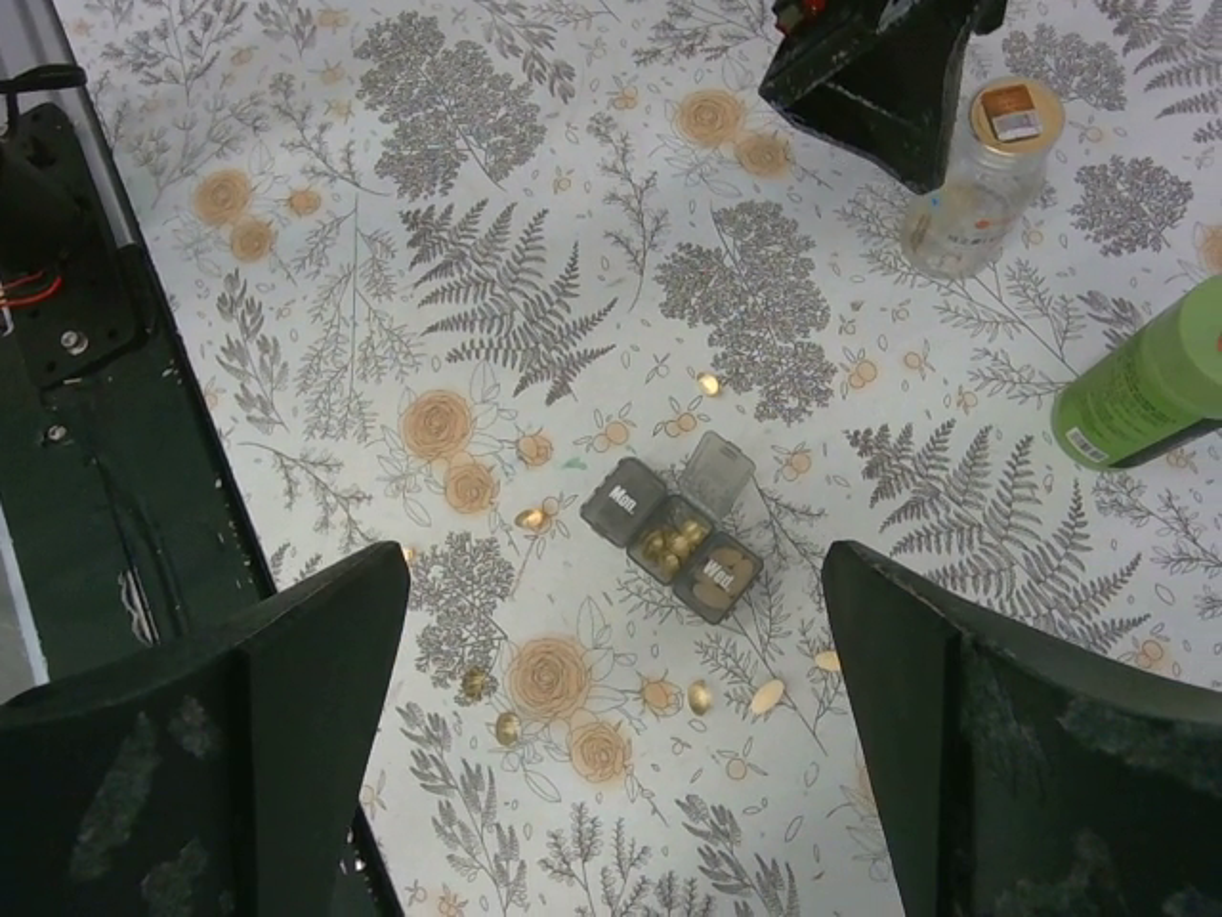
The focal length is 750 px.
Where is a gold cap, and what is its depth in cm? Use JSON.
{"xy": [1012, 100], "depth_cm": 30.8}
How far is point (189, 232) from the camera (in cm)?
45.9
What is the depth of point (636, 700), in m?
0.357
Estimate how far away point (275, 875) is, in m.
0.095
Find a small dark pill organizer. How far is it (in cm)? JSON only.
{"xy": [634, 511], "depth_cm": 35.7}
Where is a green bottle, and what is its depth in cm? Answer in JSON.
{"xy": [1148, 400], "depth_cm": 29.2}
